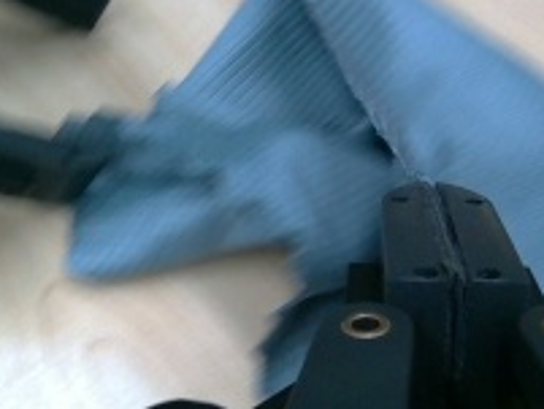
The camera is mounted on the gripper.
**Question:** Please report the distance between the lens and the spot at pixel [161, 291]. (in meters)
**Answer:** 0.164 meters

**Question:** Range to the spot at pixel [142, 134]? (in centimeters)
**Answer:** 17.4 centimeters

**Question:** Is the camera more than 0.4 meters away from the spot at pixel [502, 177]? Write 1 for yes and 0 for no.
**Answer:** 0

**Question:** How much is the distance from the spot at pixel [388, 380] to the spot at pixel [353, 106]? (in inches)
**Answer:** 4.8 inches

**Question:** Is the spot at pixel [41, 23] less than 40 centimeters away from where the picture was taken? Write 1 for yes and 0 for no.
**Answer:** 1

